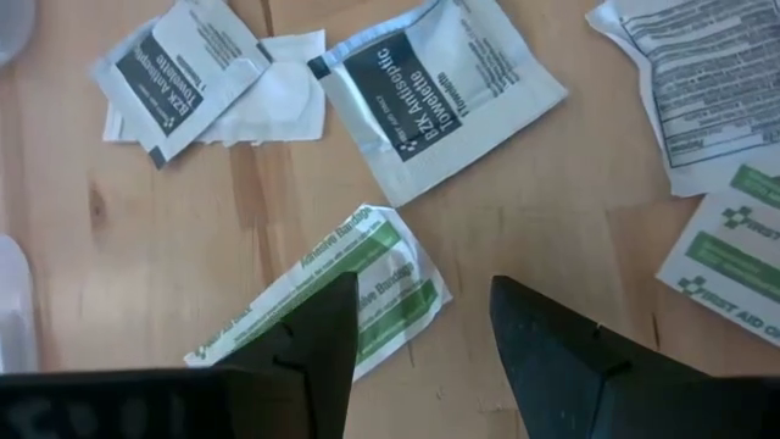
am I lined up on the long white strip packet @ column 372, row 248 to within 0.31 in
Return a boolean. false
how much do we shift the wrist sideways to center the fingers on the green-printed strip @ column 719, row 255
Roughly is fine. 3 in to the right to line up with the green-printed strip @ column 719, row 255.
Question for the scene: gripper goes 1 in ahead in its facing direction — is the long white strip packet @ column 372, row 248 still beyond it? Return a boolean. false
